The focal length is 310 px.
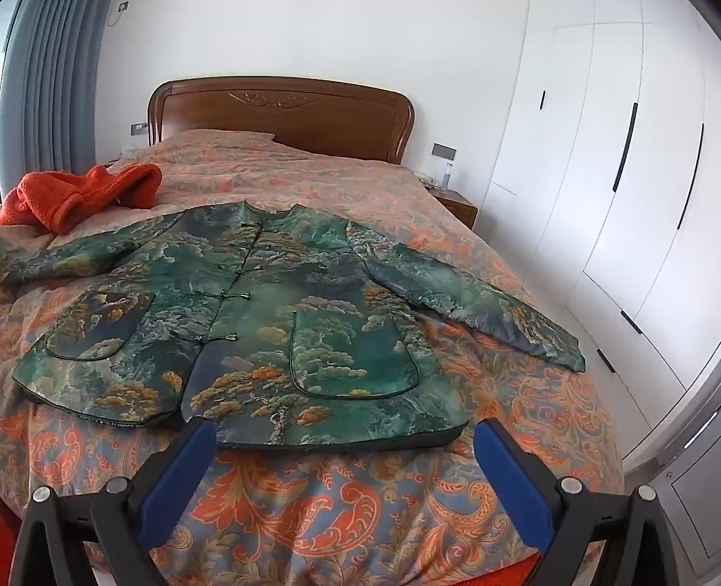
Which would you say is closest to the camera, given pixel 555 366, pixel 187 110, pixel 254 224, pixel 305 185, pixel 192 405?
pixel 192 405

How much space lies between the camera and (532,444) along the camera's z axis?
27.8cm

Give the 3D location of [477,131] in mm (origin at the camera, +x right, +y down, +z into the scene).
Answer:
(898, -1254, 2051)

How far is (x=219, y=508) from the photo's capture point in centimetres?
16.9

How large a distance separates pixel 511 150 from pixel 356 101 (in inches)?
46.71

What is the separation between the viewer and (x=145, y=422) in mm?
195

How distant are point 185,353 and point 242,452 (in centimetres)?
12.0

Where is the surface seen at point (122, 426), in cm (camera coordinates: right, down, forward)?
(-19.9, 10.7, 18.7)

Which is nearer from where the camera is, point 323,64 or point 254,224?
point 254,224

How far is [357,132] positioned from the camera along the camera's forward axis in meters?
1.850

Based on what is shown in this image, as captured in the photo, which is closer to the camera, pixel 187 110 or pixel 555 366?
pixel 555 366

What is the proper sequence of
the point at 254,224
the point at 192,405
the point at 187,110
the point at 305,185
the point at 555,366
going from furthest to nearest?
the point at 187,110 → the point at 305,185 → the point at 254,224 → the point at 555,366 → the point at 192,405

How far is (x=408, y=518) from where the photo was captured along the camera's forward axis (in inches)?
7.71

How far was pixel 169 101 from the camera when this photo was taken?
149.5 centimetres

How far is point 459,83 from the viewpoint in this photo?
183.5 centimetres

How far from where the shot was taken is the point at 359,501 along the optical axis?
0.202 meters

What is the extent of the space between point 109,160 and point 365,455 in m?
2.686

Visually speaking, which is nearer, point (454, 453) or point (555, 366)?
point (454, 453)

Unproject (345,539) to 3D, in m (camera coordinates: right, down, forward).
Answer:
(-0.009, 0.175, 0.172)

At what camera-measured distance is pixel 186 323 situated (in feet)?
1.025

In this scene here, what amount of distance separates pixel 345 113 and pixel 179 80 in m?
1.173

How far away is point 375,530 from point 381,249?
0.484 metres

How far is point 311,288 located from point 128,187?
732 mm
